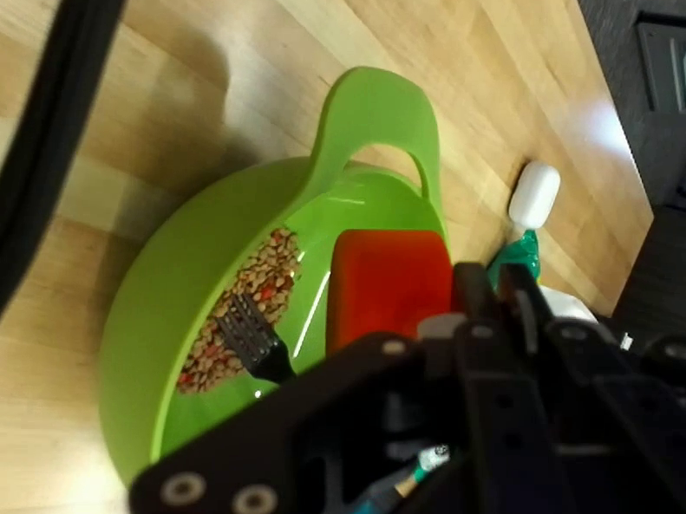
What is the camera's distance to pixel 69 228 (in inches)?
10.58

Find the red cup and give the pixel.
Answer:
(389, 281)

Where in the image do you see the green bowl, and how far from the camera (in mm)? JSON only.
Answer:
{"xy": [143, 345], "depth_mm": 225}

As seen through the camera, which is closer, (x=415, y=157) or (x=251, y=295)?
(x=415, y=157)

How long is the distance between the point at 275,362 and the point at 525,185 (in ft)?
1.094

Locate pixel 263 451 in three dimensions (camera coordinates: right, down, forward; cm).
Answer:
(-1.1, 2.8, 9.3)

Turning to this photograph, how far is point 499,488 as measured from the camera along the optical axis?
0.077 m

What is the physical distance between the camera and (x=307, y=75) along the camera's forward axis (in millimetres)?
336

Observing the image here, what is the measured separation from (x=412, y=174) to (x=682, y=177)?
564.4 cm

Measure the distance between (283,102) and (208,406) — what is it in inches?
6.52

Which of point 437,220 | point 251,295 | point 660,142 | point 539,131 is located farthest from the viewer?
point 660,142

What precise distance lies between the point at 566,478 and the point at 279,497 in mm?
38

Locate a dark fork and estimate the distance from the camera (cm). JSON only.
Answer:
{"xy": [249, 335], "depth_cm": 33.8}

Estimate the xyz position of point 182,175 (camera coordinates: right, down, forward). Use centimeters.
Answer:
(-7.4, -3.8, 30.0)

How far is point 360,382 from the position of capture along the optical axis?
0.358 feet

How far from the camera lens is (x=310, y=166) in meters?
0.233

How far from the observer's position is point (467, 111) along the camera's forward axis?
47.1 centimetres

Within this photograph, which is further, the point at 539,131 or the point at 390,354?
the point at 539,131

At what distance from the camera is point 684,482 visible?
7.8 centimetres

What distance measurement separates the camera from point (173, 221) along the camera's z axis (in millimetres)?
259
